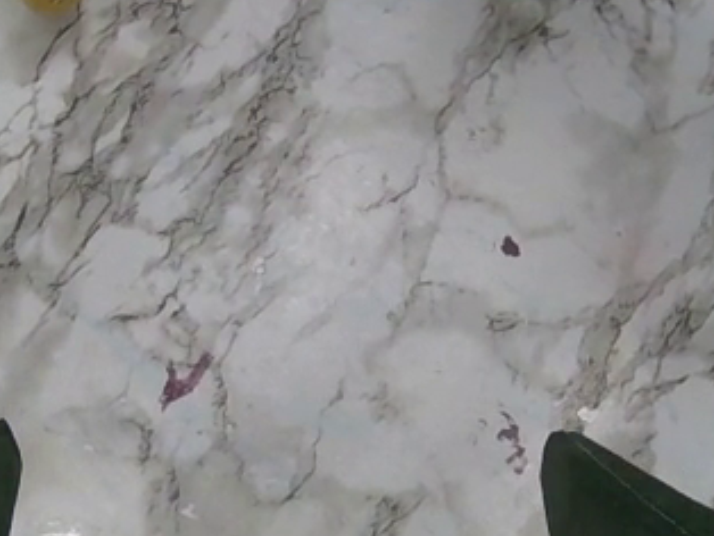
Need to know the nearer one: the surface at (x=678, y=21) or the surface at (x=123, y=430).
surface at (x=123, y=430)
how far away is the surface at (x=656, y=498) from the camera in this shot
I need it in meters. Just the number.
0.112
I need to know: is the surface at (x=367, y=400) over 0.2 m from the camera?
Yes
